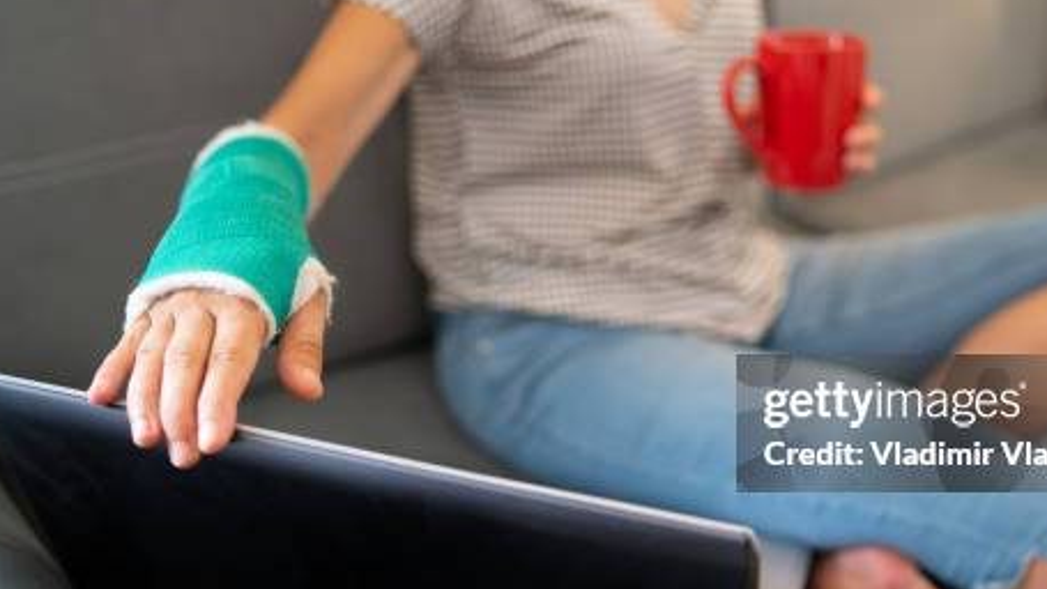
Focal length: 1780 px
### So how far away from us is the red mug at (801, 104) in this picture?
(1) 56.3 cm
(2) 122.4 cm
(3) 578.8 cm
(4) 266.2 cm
2

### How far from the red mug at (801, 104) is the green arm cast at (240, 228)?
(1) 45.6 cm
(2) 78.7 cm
1

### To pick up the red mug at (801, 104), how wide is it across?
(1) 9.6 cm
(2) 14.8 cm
1

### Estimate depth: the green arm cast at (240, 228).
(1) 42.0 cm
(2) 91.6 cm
2

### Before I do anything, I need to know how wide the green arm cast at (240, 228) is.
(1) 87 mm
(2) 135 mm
1

